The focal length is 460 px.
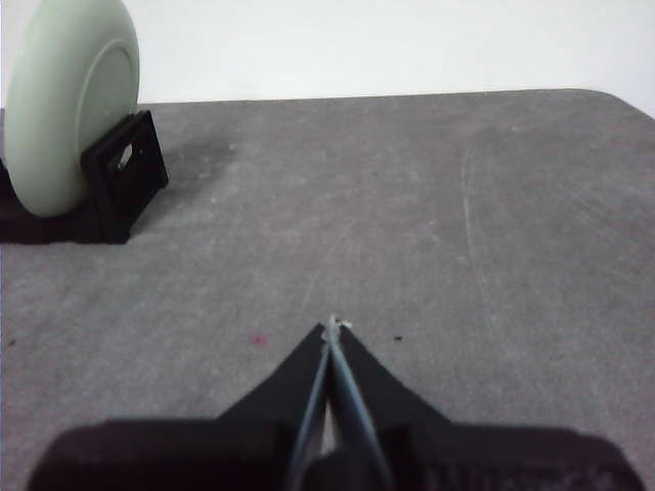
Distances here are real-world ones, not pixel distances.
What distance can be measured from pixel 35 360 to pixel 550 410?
298 millimetres

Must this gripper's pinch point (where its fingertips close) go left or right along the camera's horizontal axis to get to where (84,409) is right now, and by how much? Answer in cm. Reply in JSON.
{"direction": "left", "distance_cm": 13.6}

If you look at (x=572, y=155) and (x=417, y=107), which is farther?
(x=417, y=107)

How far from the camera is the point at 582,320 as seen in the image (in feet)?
0.965

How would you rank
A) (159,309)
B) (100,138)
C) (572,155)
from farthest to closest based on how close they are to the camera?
(572,155)
(100,138)
(159,309)

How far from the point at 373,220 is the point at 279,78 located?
1.263ft

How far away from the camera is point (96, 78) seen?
13.61 inches

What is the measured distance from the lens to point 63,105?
0.318 metres

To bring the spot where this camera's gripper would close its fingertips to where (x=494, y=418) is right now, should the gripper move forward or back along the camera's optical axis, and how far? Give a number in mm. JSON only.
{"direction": "forward", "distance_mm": 105}

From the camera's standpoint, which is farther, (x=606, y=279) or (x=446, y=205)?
(x=446, y=205)

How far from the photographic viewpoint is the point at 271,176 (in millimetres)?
489

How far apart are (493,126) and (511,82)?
6.28 inches

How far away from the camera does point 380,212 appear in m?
0.418

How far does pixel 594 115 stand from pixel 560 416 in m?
0.497

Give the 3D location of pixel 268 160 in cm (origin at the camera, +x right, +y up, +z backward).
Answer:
(-7.7, 9.6, -52.6)

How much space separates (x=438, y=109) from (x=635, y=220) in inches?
12.92

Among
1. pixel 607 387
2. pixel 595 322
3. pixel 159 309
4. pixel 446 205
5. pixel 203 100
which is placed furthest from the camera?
pixel 203 100

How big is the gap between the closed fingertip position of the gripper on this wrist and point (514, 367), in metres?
0.172

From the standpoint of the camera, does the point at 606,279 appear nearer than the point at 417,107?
Yes

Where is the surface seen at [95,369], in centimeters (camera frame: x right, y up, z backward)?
(-14.2, -7.5, -27.5)

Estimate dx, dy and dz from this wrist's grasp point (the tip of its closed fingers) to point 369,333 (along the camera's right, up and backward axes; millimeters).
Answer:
(22, -31, -158)

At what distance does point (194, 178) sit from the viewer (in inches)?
19.41

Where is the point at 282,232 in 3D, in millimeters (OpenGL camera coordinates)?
(-45, 10, -395)

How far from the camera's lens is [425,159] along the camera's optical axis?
512mm

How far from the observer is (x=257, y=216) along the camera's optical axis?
1.380 feet

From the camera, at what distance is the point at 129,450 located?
2.08 inches

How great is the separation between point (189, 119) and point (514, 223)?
0.467 metres
